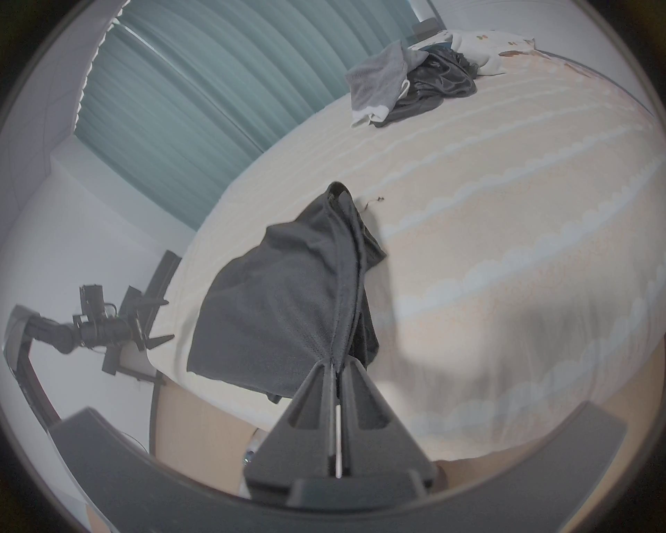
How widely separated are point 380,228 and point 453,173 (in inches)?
3.81

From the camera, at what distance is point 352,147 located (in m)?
0.30

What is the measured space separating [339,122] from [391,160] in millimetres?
401

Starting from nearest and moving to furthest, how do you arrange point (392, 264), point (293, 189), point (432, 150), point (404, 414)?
1. point (404, 414)
2. point (392, 264)
3. point (432, 150)
4. point (293, 189)

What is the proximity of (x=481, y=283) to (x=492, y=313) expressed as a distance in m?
0.02

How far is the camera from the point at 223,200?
1.02 metres

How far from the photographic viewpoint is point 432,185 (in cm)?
15.6

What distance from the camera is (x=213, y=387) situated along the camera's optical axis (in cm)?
19.5

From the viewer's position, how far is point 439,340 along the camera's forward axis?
9.6cm

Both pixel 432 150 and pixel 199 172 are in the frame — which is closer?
pixel 432 150

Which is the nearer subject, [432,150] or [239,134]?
[432,150]

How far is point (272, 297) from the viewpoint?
6.92 inches

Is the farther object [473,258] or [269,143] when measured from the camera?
[269,143]

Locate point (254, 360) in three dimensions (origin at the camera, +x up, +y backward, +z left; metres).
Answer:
(-0.090, -0.154, 0.075)

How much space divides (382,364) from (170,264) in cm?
272.3

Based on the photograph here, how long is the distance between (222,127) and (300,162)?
5.040 feet

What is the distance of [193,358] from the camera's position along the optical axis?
219 mm

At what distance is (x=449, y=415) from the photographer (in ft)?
0.23

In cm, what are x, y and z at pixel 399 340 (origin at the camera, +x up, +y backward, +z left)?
(-4.9, -11.0, -4.4)

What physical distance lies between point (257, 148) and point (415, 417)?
6.387 ft

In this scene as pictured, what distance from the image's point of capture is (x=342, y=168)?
0.28 m

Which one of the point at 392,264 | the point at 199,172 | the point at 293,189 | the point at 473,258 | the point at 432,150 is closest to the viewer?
the point at 473,258

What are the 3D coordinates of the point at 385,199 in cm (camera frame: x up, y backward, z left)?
(7.4, -18.4, -5.7)
